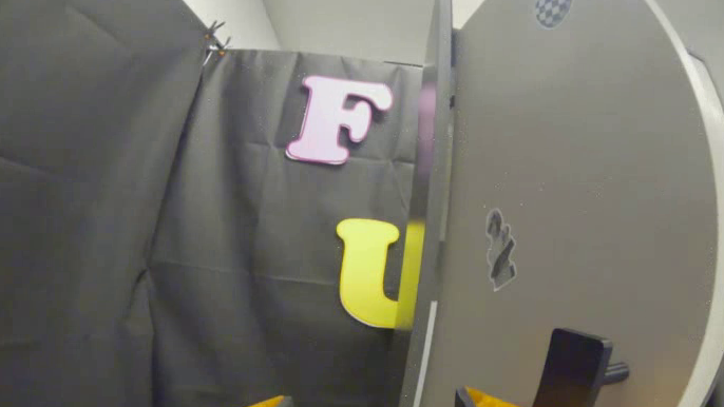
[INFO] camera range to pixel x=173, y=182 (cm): 83.4
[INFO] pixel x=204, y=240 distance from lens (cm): 80.1
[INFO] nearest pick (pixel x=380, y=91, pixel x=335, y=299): pixel x=335, y=299
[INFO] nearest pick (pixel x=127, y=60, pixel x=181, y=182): pixel x=127, y=60
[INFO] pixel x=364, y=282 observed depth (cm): 82.5
